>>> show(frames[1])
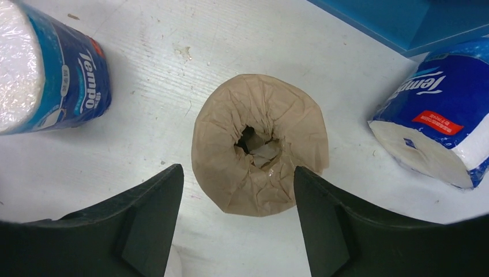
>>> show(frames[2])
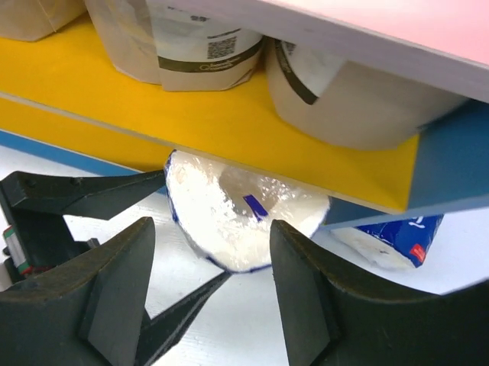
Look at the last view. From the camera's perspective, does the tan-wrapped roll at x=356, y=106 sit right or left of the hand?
right
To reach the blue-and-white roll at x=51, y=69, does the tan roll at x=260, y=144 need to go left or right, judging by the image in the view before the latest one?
left
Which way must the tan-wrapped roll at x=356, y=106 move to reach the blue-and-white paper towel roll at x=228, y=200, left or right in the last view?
left
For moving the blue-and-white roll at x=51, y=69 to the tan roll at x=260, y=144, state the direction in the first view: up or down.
down
